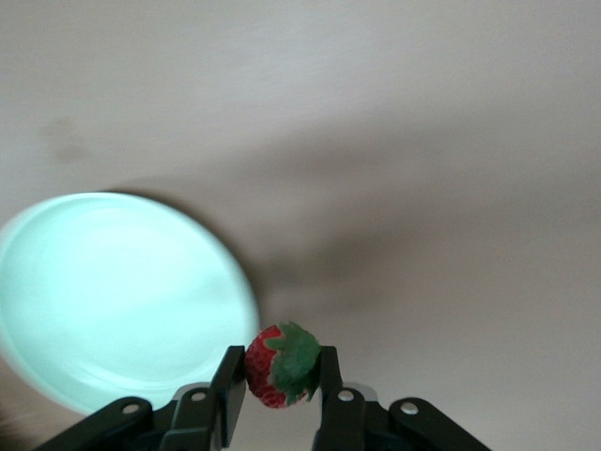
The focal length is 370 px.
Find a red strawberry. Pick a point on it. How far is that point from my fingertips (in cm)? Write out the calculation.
Where the fingertips would meet: at (280, 367), depth ≈ 16.4 cm
Red strawberry: at (280, 359), depth ≈ 14.3 cm
Ahead = object depth - fingertip depth = 14.3 - 16.4 = -2.1 cm
Right of the fingertips ≈ 0.1 cm
Down from the fingertips ≈ -1.1 cm
Straight-line distance = √(ahead² + right² + down²) = √((-2.1)² + 0.1² + (-1.1)²) = 2.4 cm
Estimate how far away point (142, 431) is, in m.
0.105
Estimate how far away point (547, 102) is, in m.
0.241
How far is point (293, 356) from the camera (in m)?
0.144
